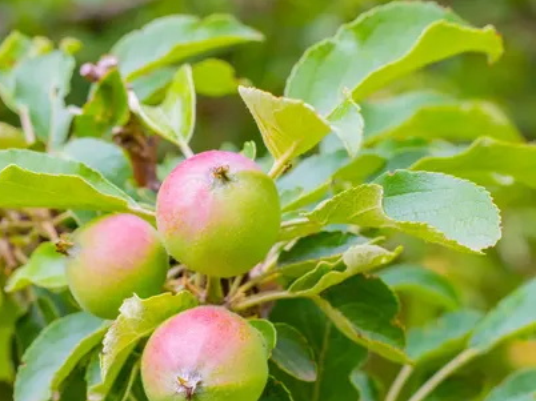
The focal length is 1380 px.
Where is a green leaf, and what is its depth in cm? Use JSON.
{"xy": [12, 184], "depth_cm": 36.7}
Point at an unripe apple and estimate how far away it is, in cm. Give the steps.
Pixel: (219, 213)
Endpoints: (172, 171), (264, 256)
Size in the image = √((264 - 172)² + (256 - 171)²) = 125 px
Actual size ≈ 3.2 cm
Depth = focal length · actual size / size in the image = 1380 · 3.2 / 125 = 35.3 cm
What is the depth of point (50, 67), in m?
0.463
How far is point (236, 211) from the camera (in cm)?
35.3
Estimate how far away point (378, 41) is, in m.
0.428
